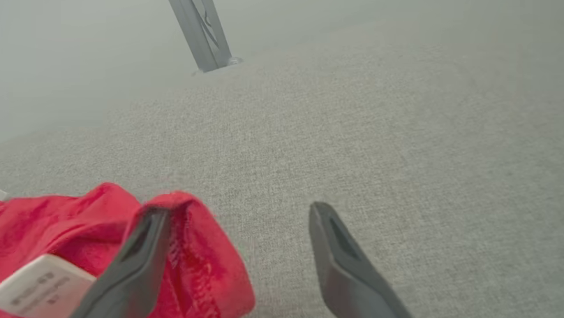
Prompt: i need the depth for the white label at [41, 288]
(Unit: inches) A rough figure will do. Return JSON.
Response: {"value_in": 3}

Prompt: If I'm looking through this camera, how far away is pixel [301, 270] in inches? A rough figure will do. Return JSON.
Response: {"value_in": 6}

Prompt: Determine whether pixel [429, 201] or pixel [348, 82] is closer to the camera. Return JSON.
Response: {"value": "pixel [429, 201]"}

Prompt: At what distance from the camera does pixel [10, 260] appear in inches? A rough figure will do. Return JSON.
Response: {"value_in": 8}

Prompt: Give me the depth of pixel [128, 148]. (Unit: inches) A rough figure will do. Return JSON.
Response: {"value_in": 11}

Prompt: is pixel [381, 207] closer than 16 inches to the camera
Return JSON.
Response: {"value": true}

